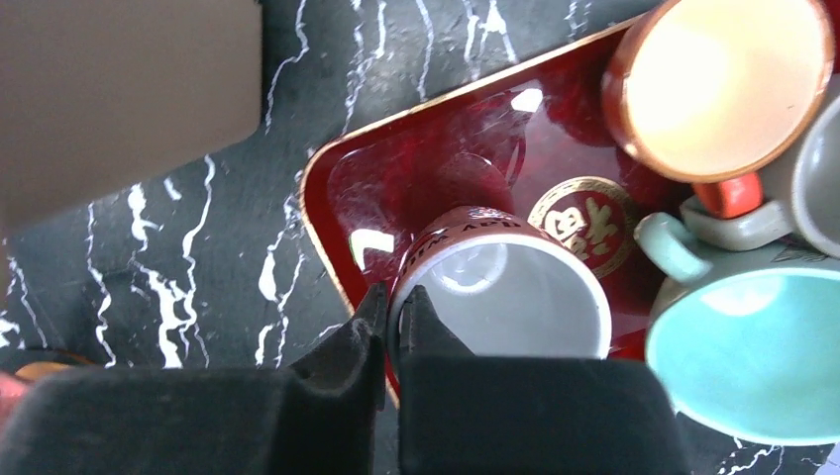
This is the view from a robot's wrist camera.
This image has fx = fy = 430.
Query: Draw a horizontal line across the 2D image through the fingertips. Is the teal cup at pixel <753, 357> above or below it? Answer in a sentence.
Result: In the 2D image, the teal cup at pixel <753, 357> is below the fingertips.
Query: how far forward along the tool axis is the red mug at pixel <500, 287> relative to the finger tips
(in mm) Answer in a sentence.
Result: Projected onto the approach axis, the distance from the fingertips to the red mug at pixel <500, 287> comes to 22 millimetres.
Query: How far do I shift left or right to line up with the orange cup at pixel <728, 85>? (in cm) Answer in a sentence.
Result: Lining my fingers up with the orange cup at pixel <728, 85> takes a sideways move of 11.3 centimetres to the right.
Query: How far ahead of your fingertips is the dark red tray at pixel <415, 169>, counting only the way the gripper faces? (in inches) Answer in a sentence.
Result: Counting only the direction the gripper points, the dark red tray at pixel <415, 169> is ahead of the jaw tips by 2.9 inches.
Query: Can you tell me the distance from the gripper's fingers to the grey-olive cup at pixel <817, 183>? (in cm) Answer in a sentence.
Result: From the end effector fingertips to the grey-olive cup at pixel <817, 183> it is 19.2 centimetres.
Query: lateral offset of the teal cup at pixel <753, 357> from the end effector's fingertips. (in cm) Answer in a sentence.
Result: Relative to the jaws, the side-to-side position of the teal cup at pixel <753, 357> is 16.6 centimetres to the right.
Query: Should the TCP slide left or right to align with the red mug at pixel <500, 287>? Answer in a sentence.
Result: The red mug at pixel <500, 287> is positioned to the gripper's right.
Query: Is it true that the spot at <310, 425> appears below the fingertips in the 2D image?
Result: Yes.
